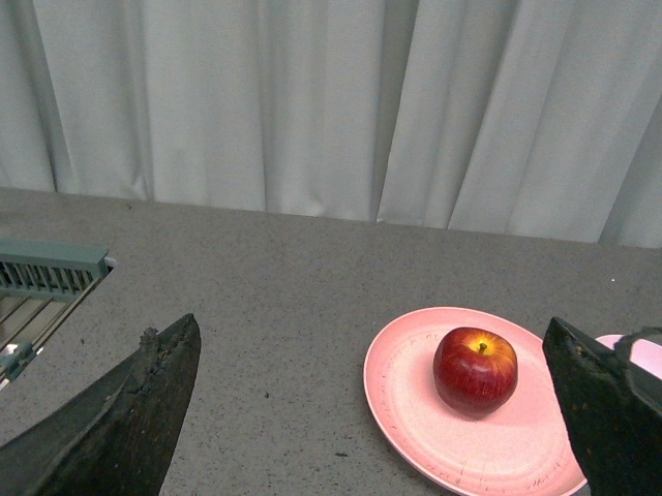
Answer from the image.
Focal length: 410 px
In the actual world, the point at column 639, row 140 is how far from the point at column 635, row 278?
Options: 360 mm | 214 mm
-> 214 mm
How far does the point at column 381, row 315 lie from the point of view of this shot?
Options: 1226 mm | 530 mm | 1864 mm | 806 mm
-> 530 mm
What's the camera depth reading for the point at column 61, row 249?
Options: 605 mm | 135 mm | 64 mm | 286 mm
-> 605 mm
